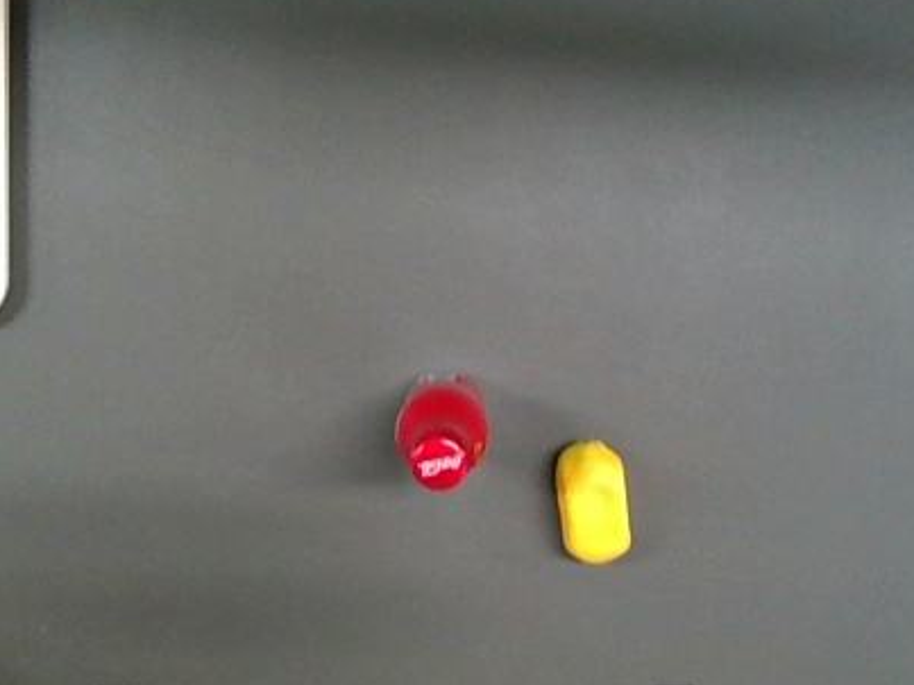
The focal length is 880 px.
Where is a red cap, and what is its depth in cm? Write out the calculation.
Pixel: (443, 461)
Edge pixels: (420, 441), (460, 481)
Size in pixels = sqrt((460 - 420)**2 + (481 - 441)**2) = 57 px
Real size ~ 2.7 cm
Distance = focal length * real size / size in pixels = 880 * 2.7 / 57 = 41.7 cm
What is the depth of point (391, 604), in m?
0.61
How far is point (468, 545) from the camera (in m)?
0.61
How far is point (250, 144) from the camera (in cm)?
56.9
